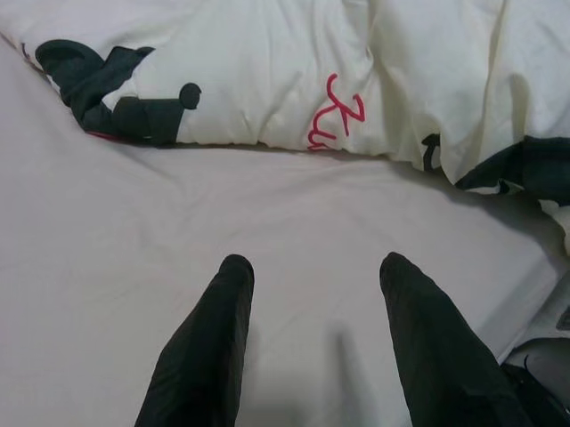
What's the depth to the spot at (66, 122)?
32.8 cm
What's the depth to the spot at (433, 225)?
25.2 cm
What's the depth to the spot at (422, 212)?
25.9 cm
